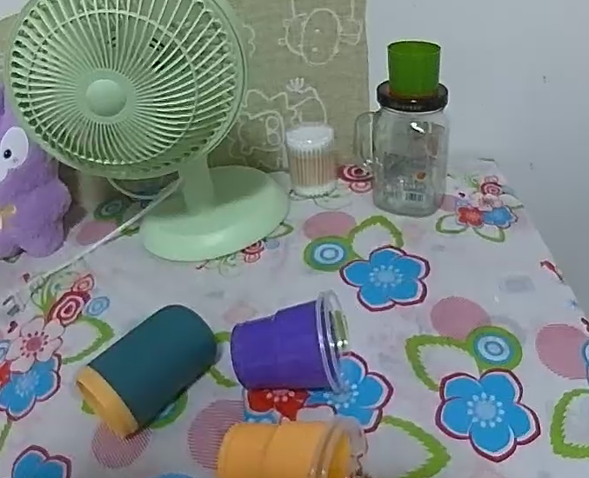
Along the viewing direction, how far away is pixel [139, 49]?
39.4 cm.
Is it more than 100 cm from the camera to pixel [41, 214]? Write 1 for yes and 0 for no.
0
Next, the distance between pixel [46, 51] and pixel [41, 214].
26.2 cm.
Pixel [470, 240] or pixel [49, 75]: which one is farther away from the camera?
Pixel [470, 240].
Please tell me the depth of pixel [451, 475] as seen from the camera.
33.4 cm.
What distance separates pixel [171, 227] from the camera?
59.3 cm.
Check whether the distance from the camera to pixel [46, 51] exceeds 95 cm. Write 1 for yes and 0 for no.
0
Now find how far pixel [171, 227] is from pixel [470, 240].
32.4 cm.
